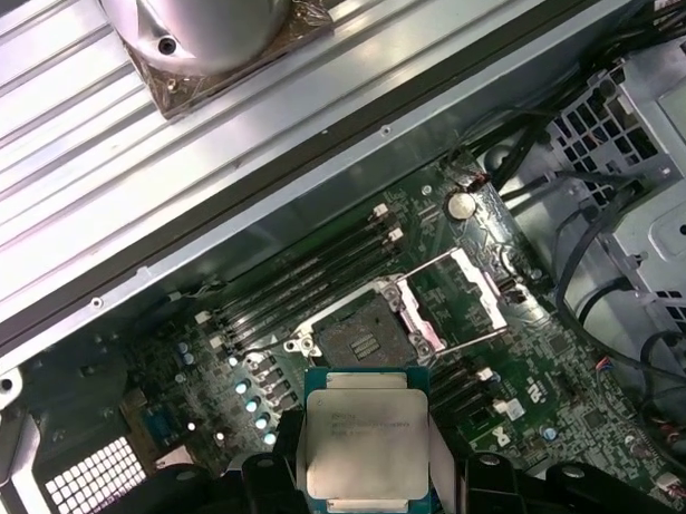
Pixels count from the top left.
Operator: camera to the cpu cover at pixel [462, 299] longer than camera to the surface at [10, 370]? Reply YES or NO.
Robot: YES
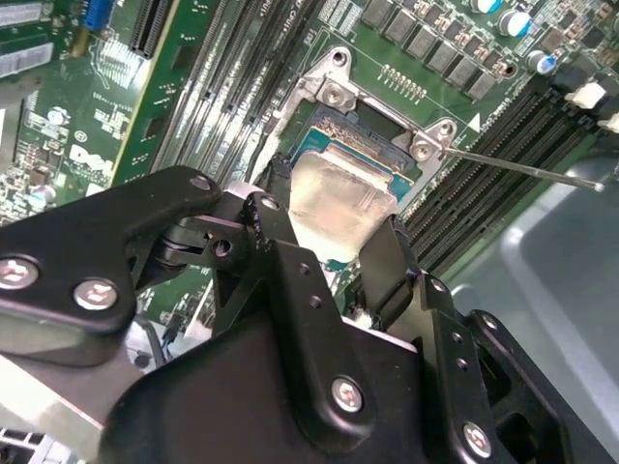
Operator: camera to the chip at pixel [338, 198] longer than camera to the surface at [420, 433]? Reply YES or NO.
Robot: YES
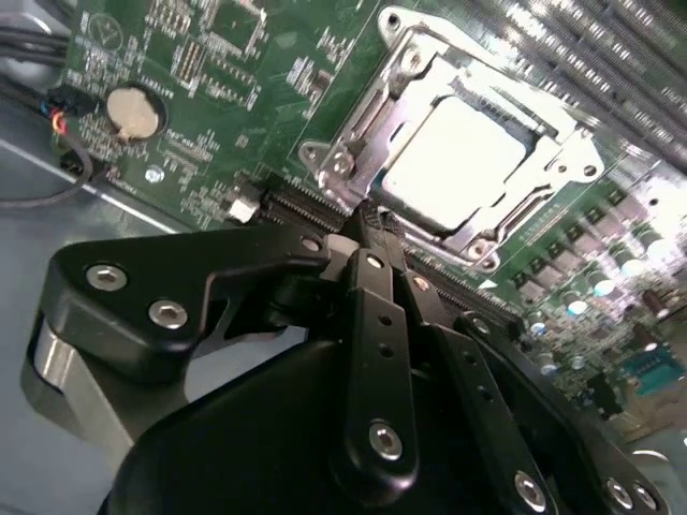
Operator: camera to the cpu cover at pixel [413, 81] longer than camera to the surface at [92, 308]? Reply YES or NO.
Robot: YES
